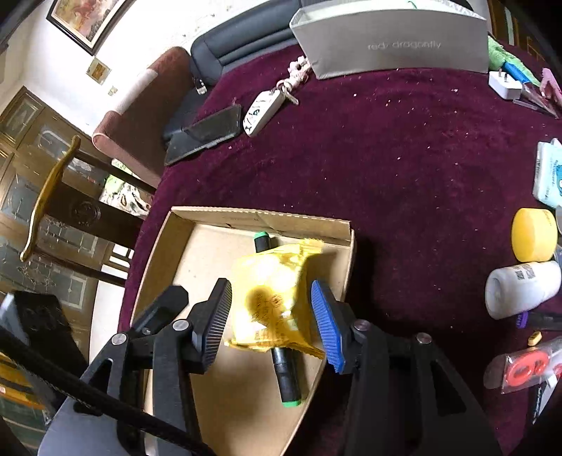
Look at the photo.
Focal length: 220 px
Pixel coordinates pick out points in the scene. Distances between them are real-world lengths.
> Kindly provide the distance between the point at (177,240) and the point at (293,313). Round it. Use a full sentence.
As the crow flies, the point at (177,240) to the point at (293,313) is 18 cm.
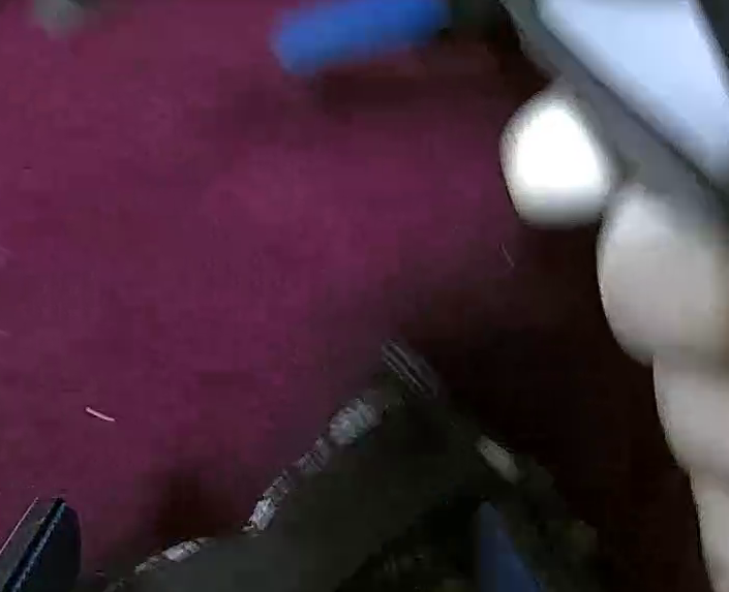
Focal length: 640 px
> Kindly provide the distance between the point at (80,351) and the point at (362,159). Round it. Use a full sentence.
As the crow flies, the point at (80,351) to the point at (362,159) is 11 cm.
